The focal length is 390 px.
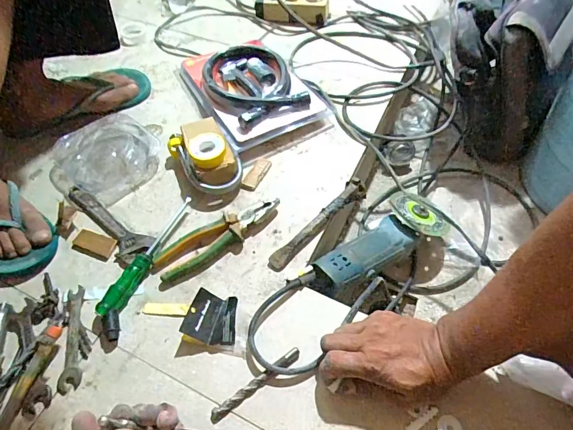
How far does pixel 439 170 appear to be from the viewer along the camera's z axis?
749 millimetres

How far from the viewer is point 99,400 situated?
1.446 feet

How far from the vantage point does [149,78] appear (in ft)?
2.476

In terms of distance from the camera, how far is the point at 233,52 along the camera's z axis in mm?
738

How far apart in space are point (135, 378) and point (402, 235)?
420 millimetres

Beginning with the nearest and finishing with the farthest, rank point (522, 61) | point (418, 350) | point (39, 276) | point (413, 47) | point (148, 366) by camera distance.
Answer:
point (418, 350) < point (148, 366) < point (39, 276) < point (522, 61) < point (413, 47)

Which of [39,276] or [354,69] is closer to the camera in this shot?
[39,276]

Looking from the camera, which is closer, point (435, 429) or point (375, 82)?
point (435, 429)

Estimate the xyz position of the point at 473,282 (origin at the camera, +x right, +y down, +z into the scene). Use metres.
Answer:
(0.308, 0.112, 0.635)

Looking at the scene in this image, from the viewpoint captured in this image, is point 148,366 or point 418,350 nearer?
point 418,350

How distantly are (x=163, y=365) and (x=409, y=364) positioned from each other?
0.281 metres

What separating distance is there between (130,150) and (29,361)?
0.346 meters

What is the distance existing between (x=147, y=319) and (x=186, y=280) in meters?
0.068

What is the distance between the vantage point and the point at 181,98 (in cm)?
73.2

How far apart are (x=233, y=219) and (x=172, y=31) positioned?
0.539 m

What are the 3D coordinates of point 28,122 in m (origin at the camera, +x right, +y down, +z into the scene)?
(-0.430, -0.154, 0.644)

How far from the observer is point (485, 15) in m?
0.678

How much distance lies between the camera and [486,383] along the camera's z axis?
17.17 inches

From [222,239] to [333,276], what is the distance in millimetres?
159

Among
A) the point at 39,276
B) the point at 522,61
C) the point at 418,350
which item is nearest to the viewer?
the point at 418,350

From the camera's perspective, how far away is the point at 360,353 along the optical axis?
16.08 inches

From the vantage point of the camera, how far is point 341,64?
0.757 metres

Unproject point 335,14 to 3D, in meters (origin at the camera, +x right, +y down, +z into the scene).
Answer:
(0.110, -0.449, 0.864)
